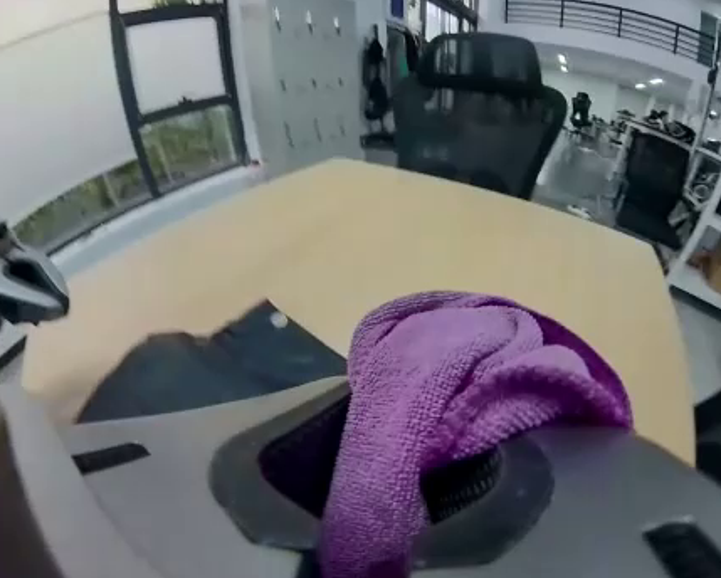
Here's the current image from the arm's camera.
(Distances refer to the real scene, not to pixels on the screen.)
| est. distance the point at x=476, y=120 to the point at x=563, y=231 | 0.40m |
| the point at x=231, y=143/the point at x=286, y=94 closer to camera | The point at x=286, y=94 |
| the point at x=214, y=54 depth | 1.49m |
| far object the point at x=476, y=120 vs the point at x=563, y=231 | The point at x=476, y=120 |
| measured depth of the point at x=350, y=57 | 1.71m |
